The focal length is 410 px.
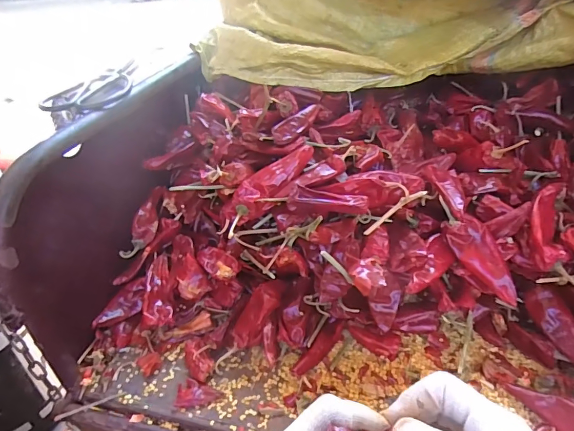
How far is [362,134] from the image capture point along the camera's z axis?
0.510 m

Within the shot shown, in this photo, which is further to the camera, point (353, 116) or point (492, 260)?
point (353, 116)

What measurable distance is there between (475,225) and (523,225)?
0.149 ft

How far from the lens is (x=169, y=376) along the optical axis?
41.2 cm

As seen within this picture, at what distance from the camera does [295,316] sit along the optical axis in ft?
1.362

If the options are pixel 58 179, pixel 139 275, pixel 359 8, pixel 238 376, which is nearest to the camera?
pixel 58 179

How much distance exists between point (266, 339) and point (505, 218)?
26.6 cm

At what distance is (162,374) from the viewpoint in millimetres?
414

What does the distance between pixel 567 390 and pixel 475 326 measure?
9.2 cm

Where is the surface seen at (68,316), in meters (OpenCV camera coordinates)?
(-0.243, 0.112, 0.453)

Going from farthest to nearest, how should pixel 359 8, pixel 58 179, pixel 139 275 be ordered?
1. pixel 359 8
2. pixel 139 275
3. pixel 58 179

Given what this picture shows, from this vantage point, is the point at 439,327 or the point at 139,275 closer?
the point at 439,327

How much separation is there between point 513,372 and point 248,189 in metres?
0.312

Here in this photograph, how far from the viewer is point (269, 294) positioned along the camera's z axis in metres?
0.422

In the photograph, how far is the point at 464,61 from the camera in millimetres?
517

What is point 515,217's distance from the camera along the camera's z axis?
1.296ft

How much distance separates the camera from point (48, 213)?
14.40 inches

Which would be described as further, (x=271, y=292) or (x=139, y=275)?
(x=139, y=275)

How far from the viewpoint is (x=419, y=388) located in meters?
0.259

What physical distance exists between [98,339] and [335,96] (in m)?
0.398

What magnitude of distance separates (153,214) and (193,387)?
211 mm

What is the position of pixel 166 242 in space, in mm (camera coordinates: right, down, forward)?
(-148, 33, 499)

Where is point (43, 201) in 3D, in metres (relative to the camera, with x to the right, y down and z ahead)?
(-0.212, -0.012, 0.354)
